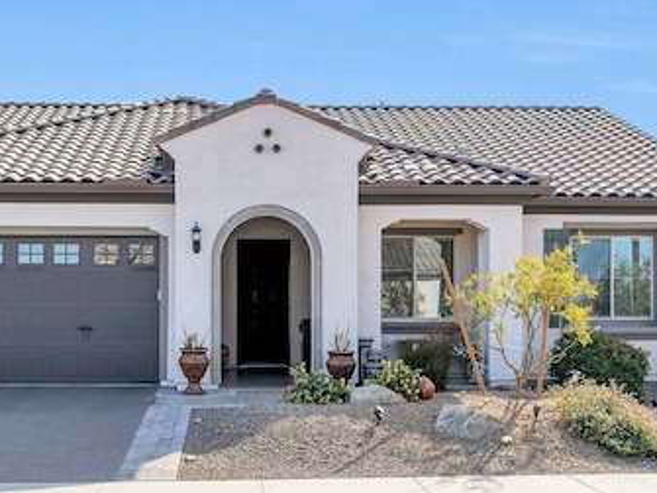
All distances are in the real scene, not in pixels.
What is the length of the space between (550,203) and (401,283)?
301 centimetres

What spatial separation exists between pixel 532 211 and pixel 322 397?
20.8 feet

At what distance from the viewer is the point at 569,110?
888 inches

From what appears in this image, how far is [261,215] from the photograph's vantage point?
14.4 m

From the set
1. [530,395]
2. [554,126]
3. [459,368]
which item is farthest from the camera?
[554,126]

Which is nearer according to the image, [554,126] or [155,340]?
[155,340]

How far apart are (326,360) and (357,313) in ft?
3.53

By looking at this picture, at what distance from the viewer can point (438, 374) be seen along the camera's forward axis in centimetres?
1440

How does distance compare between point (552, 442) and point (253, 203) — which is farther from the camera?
point (253, 203)

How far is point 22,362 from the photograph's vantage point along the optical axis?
47.9 feet

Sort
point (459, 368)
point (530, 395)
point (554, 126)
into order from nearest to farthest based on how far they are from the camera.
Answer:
1. point (530, 395)
2. point (459, 368)
3. point (554, 126)

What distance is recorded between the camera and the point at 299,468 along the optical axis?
9.30 metres

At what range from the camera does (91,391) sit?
553 inches

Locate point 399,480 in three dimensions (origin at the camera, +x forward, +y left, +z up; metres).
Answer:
(9.01, -0.73, -2.42)

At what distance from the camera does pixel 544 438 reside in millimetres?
10259

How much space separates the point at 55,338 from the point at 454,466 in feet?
26.2

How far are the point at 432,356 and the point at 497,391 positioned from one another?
1.27 metres

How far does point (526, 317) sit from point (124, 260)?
6.95 meters

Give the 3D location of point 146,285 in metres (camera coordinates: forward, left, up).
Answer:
(14.87, 3.14, -0.67)

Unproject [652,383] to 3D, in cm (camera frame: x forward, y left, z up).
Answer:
(1605, -580, -248)

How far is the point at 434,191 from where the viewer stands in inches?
589

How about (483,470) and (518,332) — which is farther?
(518,332)

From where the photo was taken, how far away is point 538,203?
16047 mm
